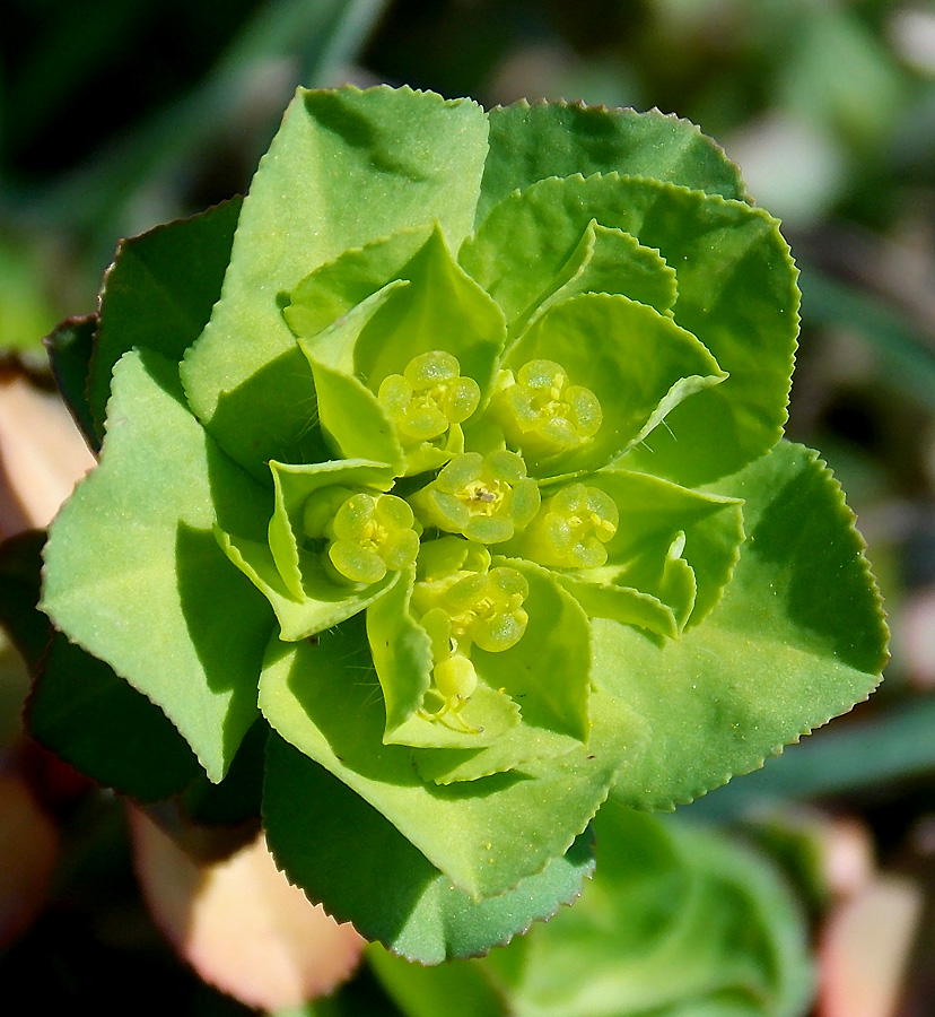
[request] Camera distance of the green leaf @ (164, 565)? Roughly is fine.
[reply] 0.05 m.
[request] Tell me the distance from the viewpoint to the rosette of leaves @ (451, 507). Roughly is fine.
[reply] 0.05 m.
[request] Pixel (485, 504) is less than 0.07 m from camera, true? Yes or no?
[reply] Yes.
